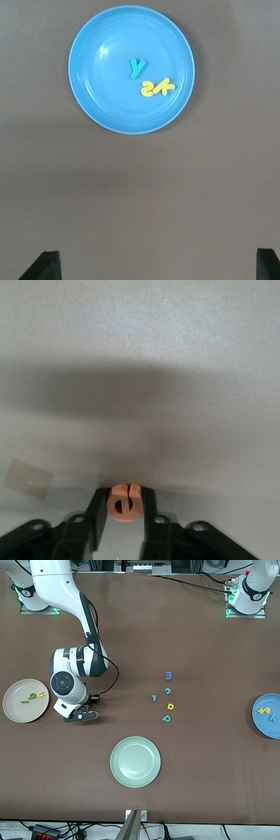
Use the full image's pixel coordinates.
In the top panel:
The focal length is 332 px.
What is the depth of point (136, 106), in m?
0.543
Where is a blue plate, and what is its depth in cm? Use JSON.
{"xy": [110, 106], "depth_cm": 54.3}
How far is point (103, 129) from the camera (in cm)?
55.8
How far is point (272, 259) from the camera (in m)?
0.136
